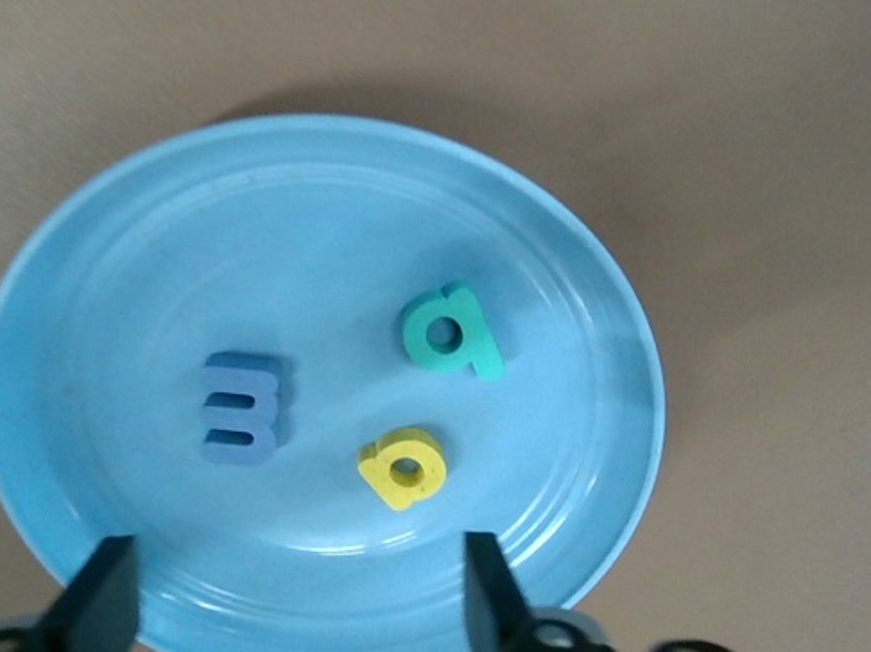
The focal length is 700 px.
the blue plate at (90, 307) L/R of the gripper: Left
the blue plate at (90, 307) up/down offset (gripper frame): Up by 0.056 m
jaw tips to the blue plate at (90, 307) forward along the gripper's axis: 0.040 m
